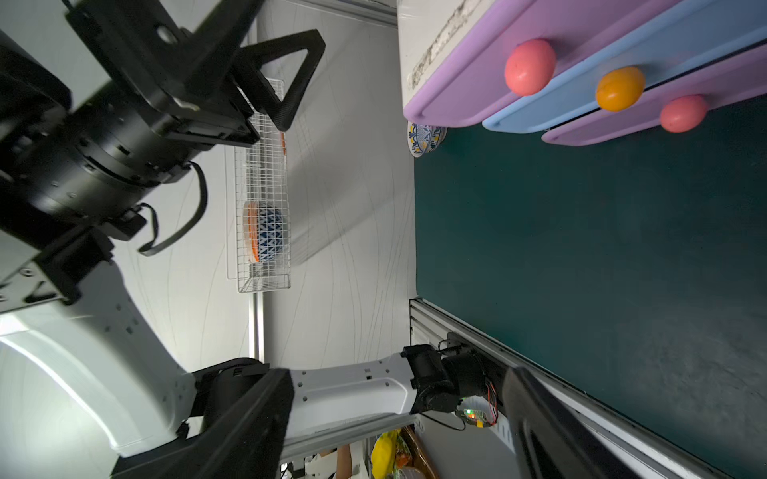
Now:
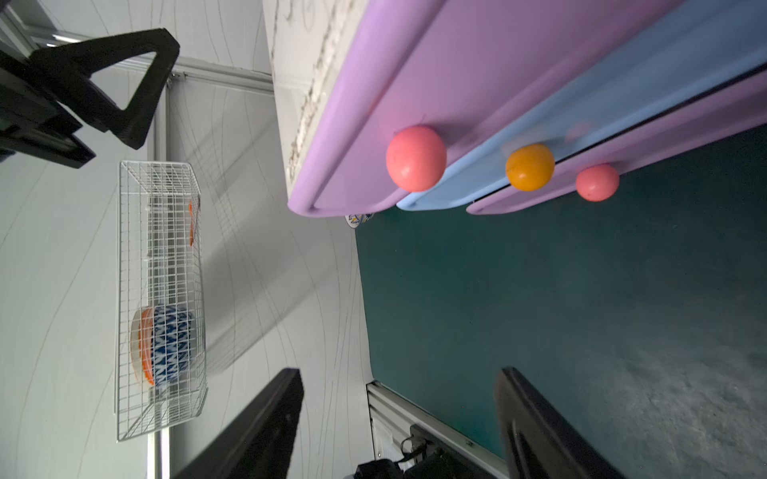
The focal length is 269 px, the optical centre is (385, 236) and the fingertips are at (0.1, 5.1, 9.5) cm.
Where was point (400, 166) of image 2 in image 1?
[519, 71]
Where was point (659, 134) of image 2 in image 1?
[758, 62]
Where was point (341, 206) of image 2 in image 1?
[442, 116]
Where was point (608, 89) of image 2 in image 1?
[706, 16]
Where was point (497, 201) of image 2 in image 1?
[574, 129]
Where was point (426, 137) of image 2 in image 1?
[542, 49]
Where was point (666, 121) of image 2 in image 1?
[763, 50]
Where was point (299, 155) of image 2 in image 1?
[431, 62]
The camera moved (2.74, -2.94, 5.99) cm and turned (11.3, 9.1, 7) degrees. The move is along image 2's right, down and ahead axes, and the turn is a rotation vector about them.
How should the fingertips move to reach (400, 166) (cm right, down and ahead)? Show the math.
In image 1: (519, 71)
Lens distortion: small
With the camera's turn undone = (519, 71) rotated by (-11.3, -9.1, -7) degrees = (445, 133)
Parallax in x = 445 - 400 = 45 px
Pixels from centre = 445 - 385 = 60 px
Depth = (focal length * move right - pixels from centre * move ahead) / parallax = (269 * 2.74 - 60 * 5.99) / 45 = (737.06 - 359.4) / 45 = 377.66 / 45 = 8.4 cm
Right of the camera ≈ 0.5 cm
Down from the camera ≈ -2.0 cm
From the fingertips = (right, down, depth) - fingertips = (0.5, -2.0, 8.4) - (0.1, 5.1, 9.5) = (0.4, -7.1, -1.1) cm
Would the fingertips close on that exact spot? no
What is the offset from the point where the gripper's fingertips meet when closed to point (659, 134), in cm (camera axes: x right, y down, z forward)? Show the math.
In image 1: (758, 62)
Lens distortion: small
With the camera's turn undone = (758, 62) rotated by (-11.3, -9.1, -7) degrees = (614, 120)
Parallax in x = 614 - 659 = -45 px
Pixels from centre = 614 - 385 = 229 px
Depth = (focal length * move right - pixels from centre * move ahead) / parallax = (269 * 2.74 - 229 * 5.99) / (-45) = (737.06 - 1371.71) / (-45) = -634.65 / (-45) = 14.1 cm
Right of the camera ≈ 14.4 cm
Down from the camera ≈ -5.0 cm
From the fingertips = (right, down, depth) - fingertips = (14.4, -5.0, 14.1) - (0.1, 5.1, 9.5) = (14.3, -10.1, 4.6) cm
Would the fingertips close on that exact spot? no
